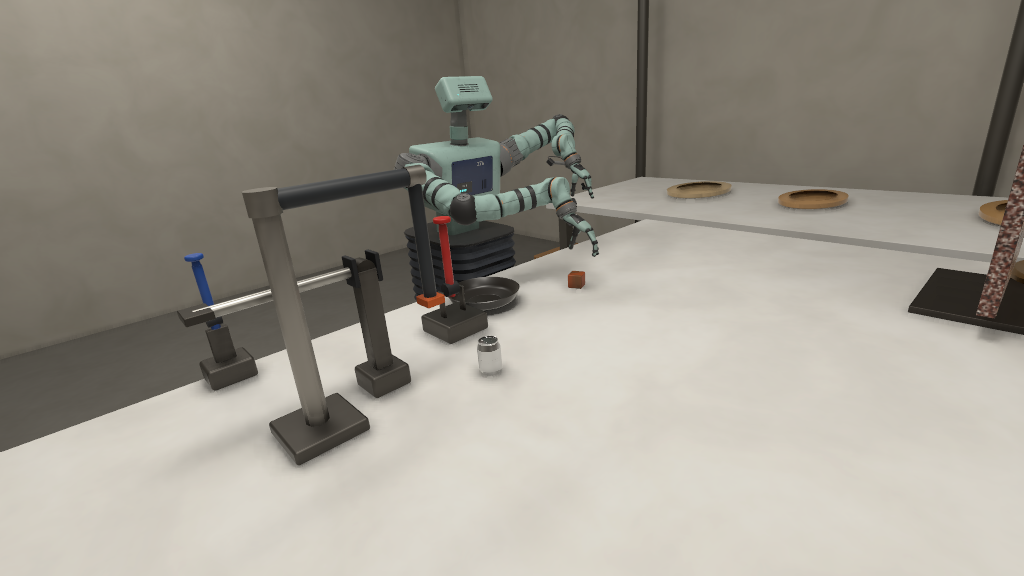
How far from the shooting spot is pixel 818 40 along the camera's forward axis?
2.91 meters

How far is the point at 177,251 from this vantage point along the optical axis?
3.83 meters

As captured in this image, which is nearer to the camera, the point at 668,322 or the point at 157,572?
the point at 157,572

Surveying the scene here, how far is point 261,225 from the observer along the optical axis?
2.533ft

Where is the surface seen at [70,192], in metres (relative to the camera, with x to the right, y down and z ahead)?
(-3.008, -0.651, 3.338)

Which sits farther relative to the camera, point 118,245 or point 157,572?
point 118,245

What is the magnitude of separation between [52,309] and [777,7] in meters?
5.19

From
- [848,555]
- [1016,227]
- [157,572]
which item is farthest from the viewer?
[1016,227]

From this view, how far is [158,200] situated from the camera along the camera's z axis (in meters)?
3.68

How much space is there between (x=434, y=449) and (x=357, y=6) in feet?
15.24

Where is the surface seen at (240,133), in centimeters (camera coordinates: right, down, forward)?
(-218.9, -124.6, 395.0)

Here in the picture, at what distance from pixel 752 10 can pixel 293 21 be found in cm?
348.4

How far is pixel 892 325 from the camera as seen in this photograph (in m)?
1.16

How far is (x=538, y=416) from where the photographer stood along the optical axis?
3.046 feet

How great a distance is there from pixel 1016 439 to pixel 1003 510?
0.20 m

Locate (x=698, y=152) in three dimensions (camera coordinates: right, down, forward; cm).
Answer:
(138.5, -100.6, 363.7)

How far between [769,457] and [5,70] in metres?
4.48

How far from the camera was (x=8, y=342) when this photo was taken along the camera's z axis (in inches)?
129.32

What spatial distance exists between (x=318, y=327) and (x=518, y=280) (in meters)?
2.22

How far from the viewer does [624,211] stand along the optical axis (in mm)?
2529

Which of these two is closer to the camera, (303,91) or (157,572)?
(157,572)

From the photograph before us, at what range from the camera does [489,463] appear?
81.6 centimetres

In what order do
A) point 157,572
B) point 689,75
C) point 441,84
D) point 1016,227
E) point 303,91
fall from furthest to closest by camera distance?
point 303,91 → point 689,75 → point 441,84 → point 1016,227 → point 157,572
